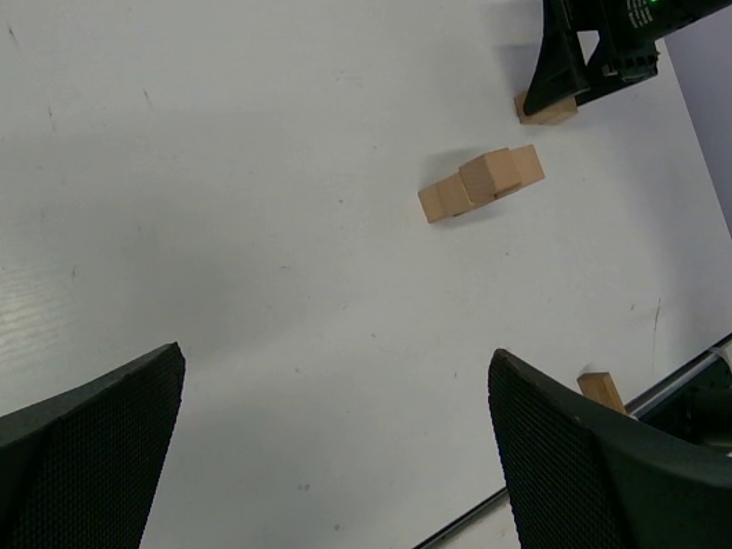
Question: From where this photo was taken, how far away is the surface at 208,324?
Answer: Its depth is about 371 mm.

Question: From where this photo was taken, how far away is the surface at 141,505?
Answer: Its depth is about 120 mm.

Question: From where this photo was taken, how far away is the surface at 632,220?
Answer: Its depth is about 651 mm.

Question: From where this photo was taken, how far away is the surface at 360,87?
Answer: Its depth is about 479 mm.

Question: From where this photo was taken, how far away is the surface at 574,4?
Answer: Its depth is about 498 mm.

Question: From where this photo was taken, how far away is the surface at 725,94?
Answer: Its depth is about 763 mm.

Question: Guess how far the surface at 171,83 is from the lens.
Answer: It's about 391 mm away.

